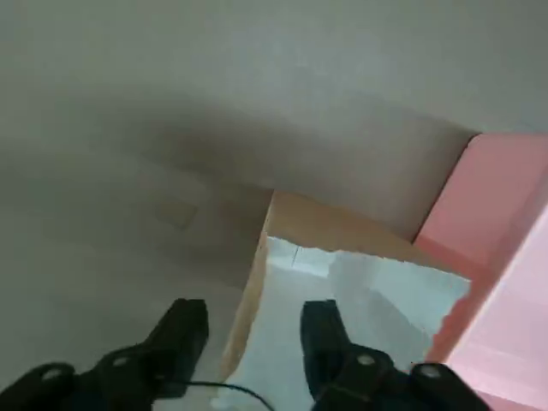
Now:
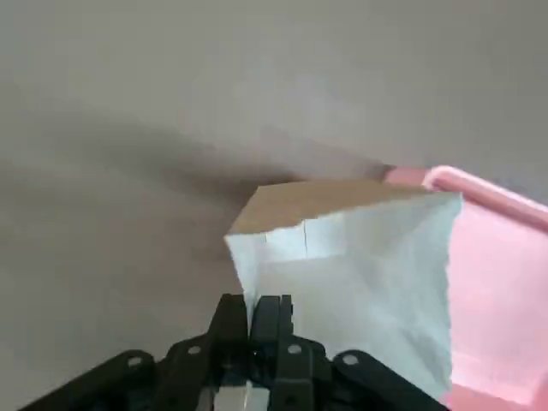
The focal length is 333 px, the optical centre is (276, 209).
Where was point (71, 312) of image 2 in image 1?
[39, 326]
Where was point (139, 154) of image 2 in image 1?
[118, 113]
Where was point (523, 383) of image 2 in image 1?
out of view
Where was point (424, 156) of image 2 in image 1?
[520, 117]
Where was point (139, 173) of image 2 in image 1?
[118, 141]
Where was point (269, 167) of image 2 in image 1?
[303, 132]
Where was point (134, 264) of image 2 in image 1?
[119, 264]
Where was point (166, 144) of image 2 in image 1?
[156, 98]
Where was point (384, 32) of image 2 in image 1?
out of view
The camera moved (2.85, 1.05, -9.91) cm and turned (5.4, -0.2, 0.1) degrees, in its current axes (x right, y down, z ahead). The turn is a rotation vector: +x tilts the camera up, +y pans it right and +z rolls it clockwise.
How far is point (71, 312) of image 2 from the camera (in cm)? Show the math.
Same point in image 1: (39, 326)
Lens distortion: small
Corrected for the turn = (39, 326) rotated by (-5.4, 0.2, -0.1) degrees = (32, 363)
Disparity in y = 363 − 312 = 51 px
Pixels from centre = 363 − 209 = 154 px
Depth = (focal length × move down − pixels from centre × move ahead) ÷ disparity = (333 × 1.05 − 154 × (-9.91)) ÷ 51 = (349.65 − (-1526.14)) ÷ 51 = 1875.79 ÷ 51 = 36.8 cm
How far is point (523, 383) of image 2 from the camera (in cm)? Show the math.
Same point in image 1: out of view, so can't triangulate
Depth by eye ≈ 42.3 cm
